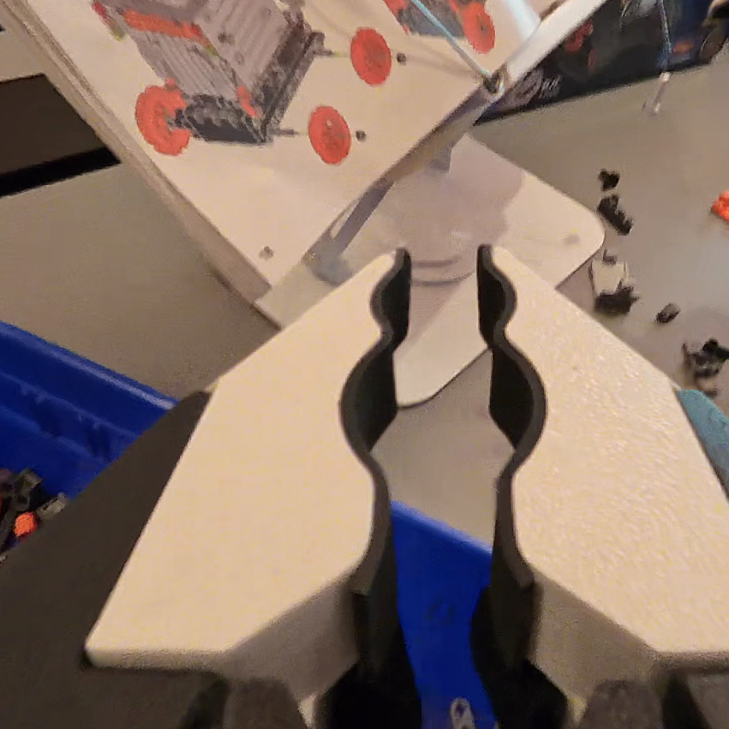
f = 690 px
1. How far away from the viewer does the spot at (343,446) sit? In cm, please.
About 8.7 centimeters
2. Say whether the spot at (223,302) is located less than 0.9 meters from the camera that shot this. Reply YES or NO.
YES
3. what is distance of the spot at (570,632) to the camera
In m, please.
About 0.067 meters
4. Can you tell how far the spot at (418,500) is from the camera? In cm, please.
About 33.1 centimeters
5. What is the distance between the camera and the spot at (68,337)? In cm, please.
About 37.1 centimeters
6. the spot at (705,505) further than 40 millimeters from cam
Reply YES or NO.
YES
